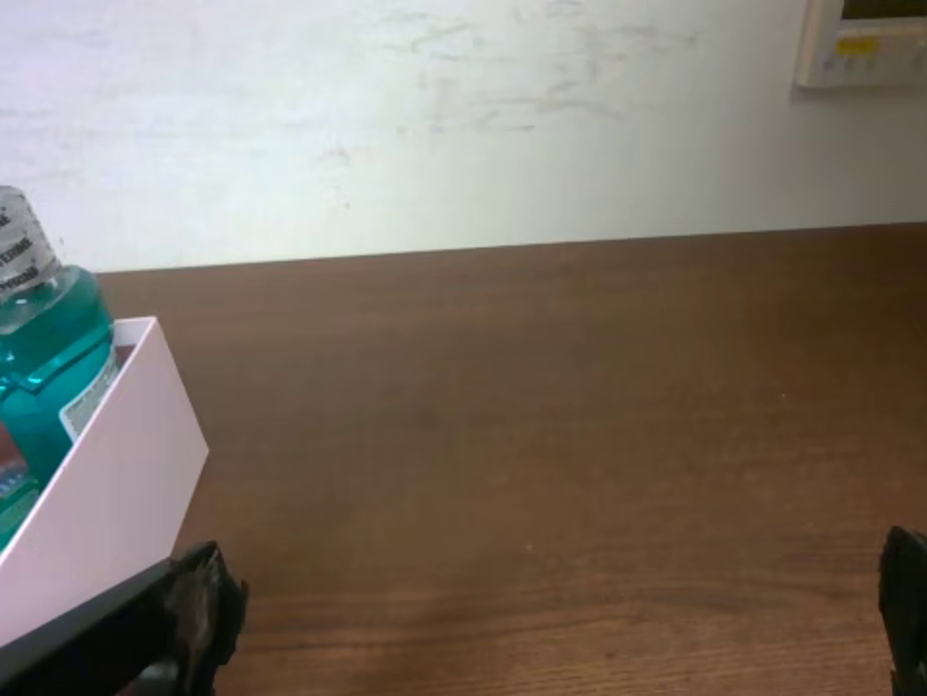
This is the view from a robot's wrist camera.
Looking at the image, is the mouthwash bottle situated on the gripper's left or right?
left
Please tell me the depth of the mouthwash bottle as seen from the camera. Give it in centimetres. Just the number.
24.0
